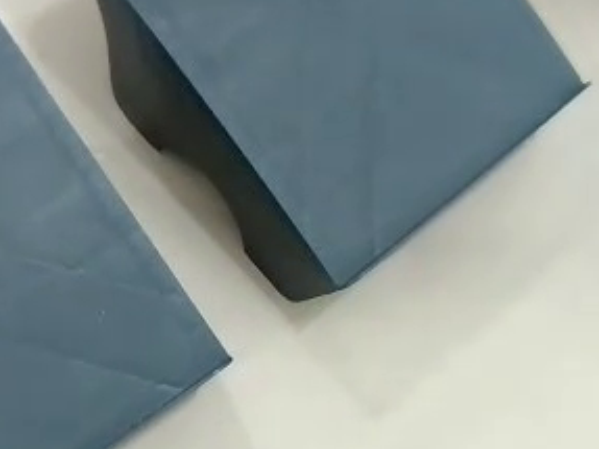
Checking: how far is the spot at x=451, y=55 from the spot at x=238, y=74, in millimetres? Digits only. 125
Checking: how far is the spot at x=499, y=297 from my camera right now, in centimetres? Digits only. 44.5
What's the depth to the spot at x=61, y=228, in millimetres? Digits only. 325
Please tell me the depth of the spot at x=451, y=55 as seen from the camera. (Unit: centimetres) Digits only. 41.2
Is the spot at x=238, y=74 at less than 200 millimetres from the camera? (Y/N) N
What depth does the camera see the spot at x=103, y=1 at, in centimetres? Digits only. 37.6
